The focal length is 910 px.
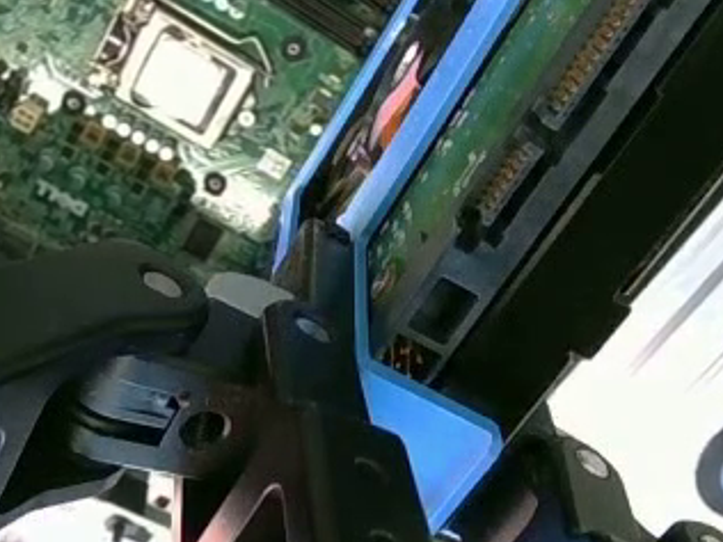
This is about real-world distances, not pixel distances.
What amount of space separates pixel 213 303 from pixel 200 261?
34.7 cm

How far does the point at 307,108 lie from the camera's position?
16.98 inches

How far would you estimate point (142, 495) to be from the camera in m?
0.352

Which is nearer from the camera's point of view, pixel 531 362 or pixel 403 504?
pixel 403 504

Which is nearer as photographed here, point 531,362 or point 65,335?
point 65,335

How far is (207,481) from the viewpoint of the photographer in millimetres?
112

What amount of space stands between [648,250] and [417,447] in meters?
0.043

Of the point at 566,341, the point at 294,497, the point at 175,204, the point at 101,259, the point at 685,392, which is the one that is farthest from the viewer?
the point at 685,392

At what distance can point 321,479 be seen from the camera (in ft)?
0.277

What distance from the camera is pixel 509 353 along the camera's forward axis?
13.6 centimetres

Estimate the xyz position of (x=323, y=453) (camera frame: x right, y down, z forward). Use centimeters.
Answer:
(-0.4, 1.8, 8.8)

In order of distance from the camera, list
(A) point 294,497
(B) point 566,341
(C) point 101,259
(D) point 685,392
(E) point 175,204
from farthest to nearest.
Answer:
1. (D) point 685,392
2. (E) point 175,204
3. (B) point 566,341
4. (C) point 101,259
5. (A) point 294,497

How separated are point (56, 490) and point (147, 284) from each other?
1.06 inches

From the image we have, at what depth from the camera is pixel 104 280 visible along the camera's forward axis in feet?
0.348

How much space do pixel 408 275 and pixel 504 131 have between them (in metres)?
0.026

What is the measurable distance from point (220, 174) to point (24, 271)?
0.346 m

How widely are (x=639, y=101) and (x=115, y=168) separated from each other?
13.97 inches

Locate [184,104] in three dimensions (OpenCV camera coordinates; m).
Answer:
(-0.081, -0.075, 0.422)

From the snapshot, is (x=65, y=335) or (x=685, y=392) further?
(x=685, y=392)

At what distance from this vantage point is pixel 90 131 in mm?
427

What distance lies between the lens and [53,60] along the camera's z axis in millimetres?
418

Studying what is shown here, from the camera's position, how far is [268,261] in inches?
17.03

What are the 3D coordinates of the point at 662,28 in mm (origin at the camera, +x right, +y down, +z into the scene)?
(38, -30, 120)
